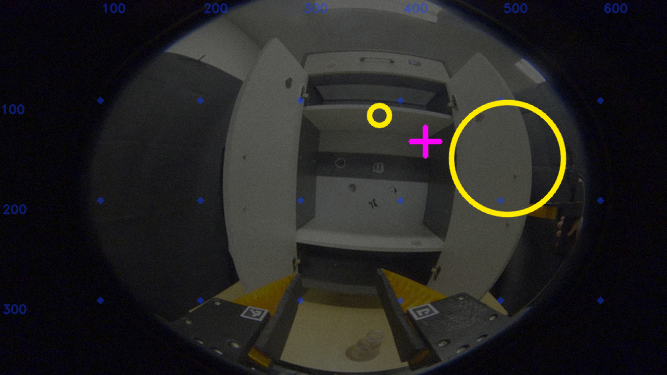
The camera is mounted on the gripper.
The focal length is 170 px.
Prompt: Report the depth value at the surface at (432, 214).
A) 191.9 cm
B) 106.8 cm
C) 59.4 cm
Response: C

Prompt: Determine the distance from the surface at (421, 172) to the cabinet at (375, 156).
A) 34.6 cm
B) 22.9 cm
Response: B

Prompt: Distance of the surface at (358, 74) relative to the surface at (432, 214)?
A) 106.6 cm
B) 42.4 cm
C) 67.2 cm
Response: C

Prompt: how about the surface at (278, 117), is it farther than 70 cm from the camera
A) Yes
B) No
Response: B

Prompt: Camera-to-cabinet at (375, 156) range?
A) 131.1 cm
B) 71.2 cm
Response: B

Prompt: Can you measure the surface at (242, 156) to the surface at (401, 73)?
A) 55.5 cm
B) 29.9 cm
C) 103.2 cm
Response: A

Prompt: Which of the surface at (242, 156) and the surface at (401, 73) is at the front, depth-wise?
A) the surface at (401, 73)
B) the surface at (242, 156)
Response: B

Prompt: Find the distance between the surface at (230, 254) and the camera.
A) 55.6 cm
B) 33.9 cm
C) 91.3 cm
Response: C

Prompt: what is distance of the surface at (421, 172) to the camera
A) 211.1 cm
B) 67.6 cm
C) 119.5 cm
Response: B

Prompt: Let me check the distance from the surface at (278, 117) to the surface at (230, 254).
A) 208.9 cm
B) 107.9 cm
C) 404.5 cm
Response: B

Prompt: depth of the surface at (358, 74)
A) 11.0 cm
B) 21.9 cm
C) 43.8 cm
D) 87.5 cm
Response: C

